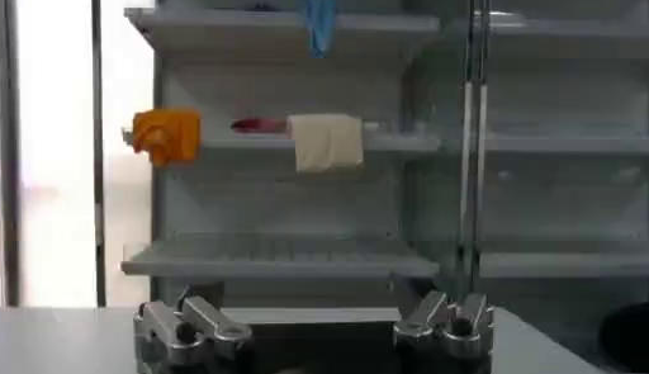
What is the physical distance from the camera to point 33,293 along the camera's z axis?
169.0cm

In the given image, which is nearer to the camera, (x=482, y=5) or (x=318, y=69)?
(x=482, y=5)

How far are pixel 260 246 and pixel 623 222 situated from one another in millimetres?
1368

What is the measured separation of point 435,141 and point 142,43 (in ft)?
3.942

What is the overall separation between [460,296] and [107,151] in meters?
1.423

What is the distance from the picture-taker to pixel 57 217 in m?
1.682

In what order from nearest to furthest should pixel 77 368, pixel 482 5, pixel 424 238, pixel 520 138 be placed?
pixel 77 368, pixel 482 5, pixel 520 138, pixel 424 238

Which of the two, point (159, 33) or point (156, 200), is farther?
point (156, 200)

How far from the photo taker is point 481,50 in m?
1.077

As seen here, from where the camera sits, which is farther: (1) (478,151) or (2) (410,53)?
(2) (410,53)

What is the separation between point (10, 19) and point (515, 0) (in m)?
1.953

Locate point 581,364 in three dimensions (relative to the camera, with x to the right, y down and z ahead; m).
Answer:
(0.295, 0.204, 0.491)

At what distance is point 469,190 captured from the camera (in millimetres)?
1092

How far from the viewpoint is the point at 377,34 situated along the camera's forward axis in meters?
1.241

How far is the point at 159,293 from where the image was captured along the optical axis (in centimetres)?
147.7

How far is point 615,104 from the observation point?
1622mm

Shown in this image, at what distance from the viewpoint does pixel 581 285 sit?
5.243 ft

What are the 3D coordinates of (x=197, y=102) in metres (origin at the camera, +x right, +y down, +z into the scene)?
(-0.466, -0.309, 1.516)

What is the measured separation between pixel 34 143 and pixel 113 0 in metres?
0.667

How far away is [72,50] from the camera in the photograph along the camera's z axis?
1651 millimetres

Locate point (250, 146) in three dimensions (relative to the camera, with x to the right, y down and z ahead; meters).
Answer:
(-0.210, -0.114, 1.178)

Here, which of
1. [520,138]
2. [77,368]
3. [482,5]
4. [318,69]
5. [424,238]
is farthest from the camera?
[318,69]

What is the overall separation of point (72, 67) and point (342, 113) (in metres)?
1.116
